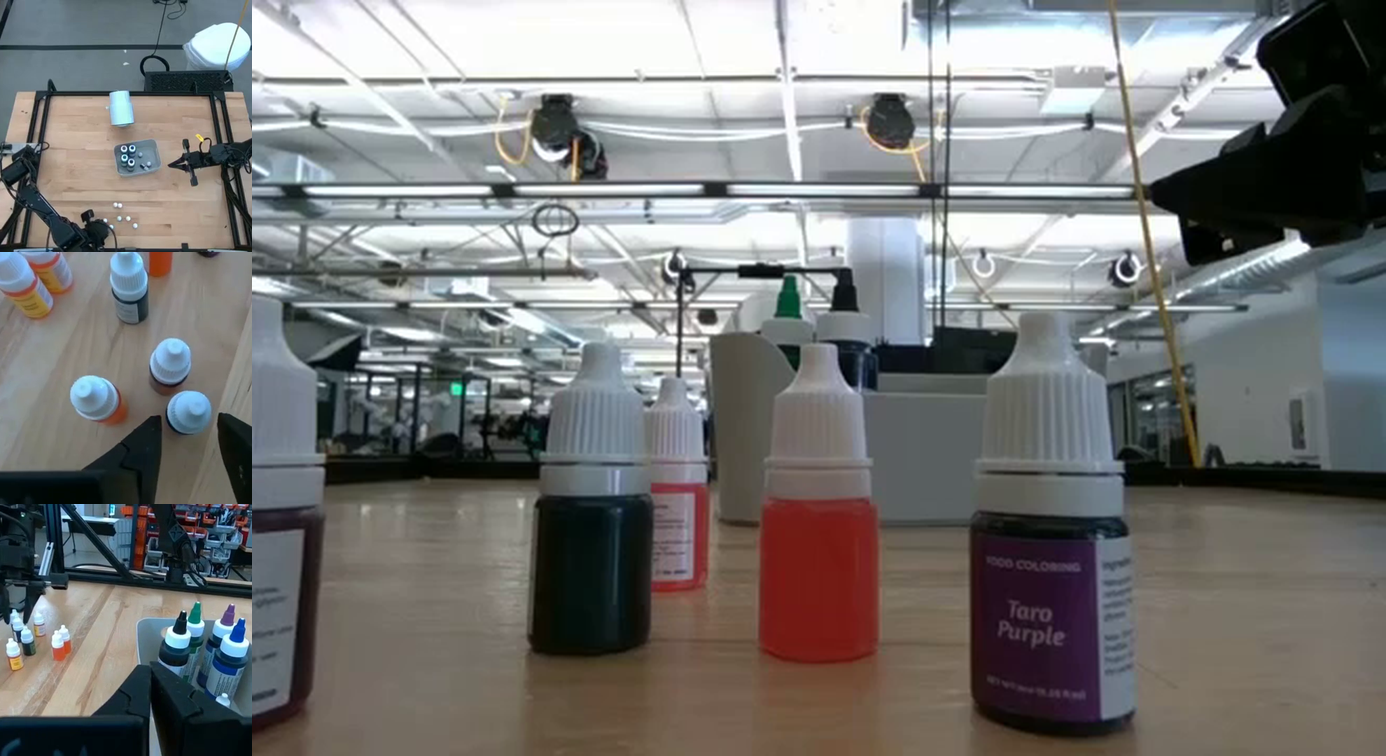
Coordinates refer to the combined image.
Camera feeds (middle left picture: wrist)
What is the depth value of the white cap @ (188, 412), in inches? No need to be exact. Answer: About 3 in.
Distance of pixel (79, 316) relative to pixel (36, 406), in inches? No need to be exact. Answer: About 2 in.
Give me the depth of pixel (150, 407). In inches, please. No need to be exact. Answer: About 5 in.
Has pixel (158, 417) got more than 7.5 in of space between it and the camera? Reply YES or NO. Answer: NO.
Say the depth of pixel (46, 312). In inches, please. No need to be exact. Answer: About 6 in.
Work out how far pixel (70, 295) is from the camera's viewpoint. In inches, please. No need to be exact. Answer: About 6 in.
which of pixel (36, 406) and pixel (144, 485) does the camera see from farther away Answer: Pixel (36, 406).
